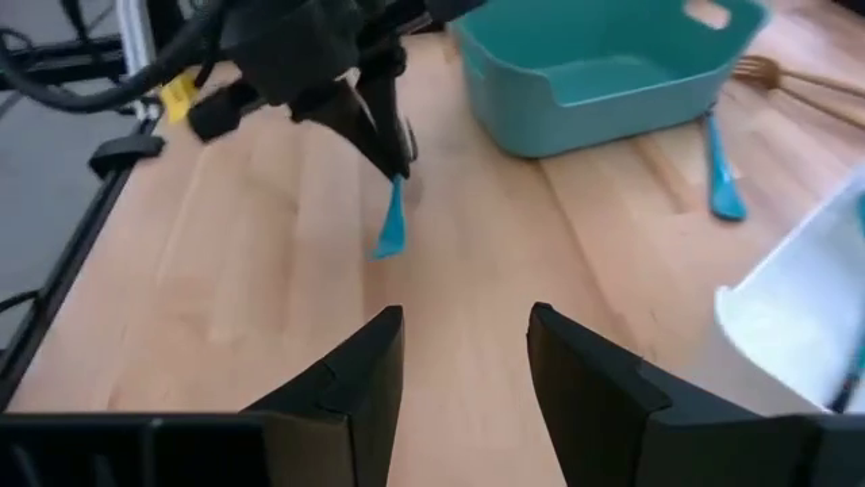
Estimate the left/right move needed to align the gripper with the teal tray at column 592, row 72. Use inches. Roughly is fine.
Probably 6 in right.
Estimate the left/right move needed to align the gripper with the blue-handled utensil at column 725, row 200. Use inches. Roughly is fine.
Probably 7 in right.
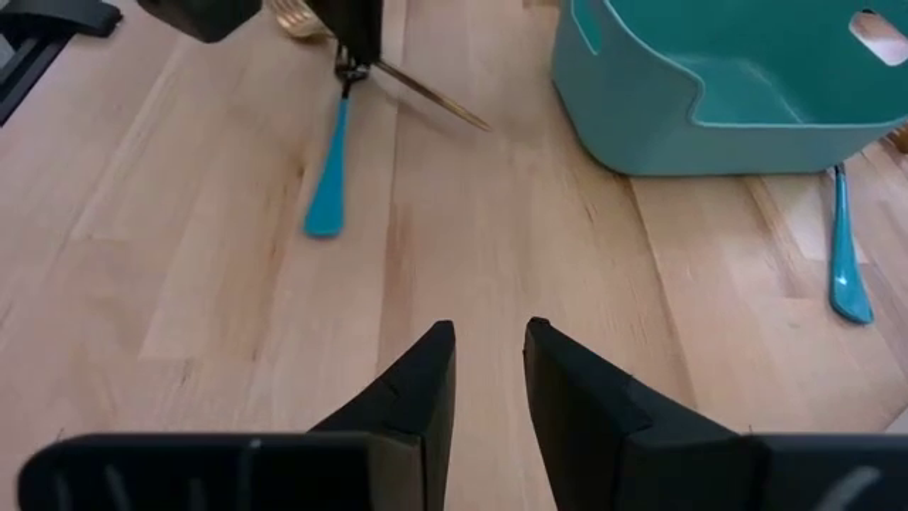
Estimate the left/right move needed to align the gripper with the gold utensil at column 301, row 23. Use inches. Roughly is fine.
Probably 4 in left.
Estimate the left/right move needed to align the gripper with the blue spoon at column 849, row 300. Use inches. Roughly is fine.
Probably 8 in right.
